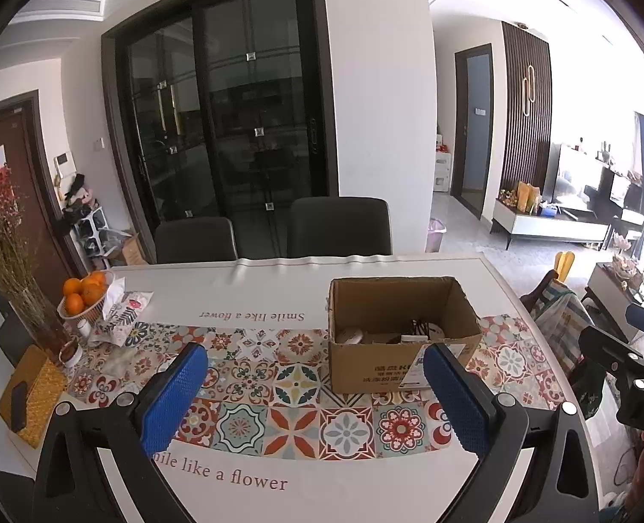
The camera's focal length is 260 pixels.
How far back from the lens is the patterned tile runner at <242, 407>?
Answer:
approx. 0.40 m
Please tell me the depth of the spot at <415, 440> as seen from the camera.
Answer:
approx. 0.33 m
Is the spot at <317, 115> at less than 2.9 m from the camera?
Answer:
yep
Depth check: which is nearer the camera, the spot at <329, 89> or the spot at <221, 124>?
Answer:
the spot at <329, 89>
